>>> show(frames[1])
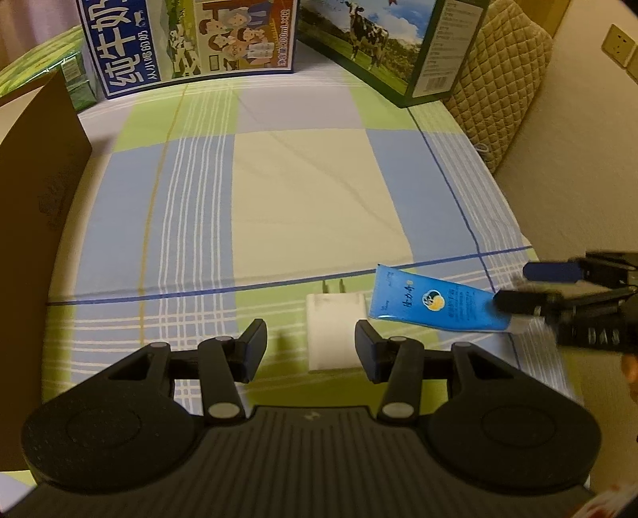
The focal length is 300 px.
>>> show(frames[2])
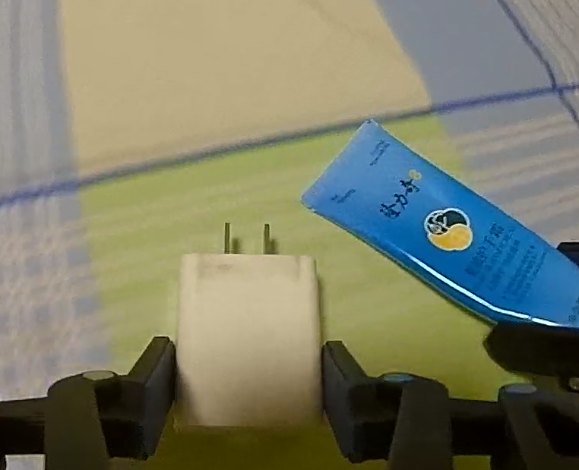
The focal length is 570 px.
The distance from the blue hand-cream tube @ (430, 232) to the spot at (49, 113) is 15 cm.
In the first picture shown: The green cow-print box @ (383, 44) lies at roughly 30 cm from the camera.
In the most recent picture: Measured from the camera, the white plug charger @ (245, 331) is 15 cm away.
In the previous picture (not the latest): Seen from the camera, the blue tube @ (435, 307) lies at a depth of 22 cm.
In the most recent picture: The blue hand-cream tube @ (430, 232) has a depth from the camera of 19 cm.
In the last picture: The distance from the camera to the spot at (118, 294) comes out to 18 cm.
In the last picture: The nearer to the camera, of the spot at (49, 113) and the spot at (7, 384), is the spot at (7, 384).
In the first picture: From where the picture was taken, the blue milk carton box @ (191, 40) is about 28 cm away.
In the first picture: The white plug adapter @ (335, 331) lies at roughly 18 cm from the camera.
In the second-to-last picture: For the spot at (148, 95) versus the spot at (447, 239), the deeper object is the spot at (148, 95).
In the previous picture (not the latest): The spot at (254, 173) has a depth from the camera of 27 cm.
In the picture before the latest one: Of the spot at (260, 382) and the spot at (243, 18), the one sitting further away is the spot at (243, 18).
